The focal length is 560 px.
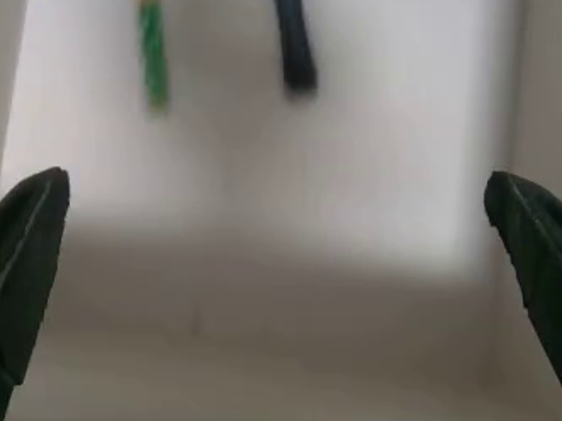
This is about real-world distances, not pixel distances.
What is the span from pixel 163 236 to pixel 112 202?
0.135 feet

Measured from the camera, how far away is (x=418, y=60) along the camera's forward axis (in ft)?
1.239

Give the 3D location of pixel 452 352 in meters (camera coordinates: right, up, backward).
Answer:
(0.109, -0.091, -0.367)

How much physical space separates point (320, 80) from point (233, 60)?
0.196 feet

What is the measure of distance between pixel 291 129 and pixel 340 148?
35 mm

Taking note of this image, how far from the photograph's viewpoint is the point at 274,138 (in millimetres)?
369

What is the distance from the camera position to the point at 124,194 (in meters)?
0.364

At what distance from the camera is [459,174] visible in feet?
1.220

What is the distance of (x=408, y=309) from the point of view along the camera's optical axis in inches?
14.48

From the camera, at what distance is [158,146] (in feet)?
1.199

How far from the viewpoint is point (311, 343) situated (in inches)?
14.39

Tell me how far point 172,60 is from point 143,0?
1.78 inches

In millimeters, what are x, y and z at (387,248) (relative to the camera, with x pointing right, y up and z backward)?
(69, -25, -367)

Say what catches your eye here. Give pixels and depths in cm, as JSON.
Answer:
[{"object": "drawer floor", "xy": [260, 269], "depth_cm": 36.5}]

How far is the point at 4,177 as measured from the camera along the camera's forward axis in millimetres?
358
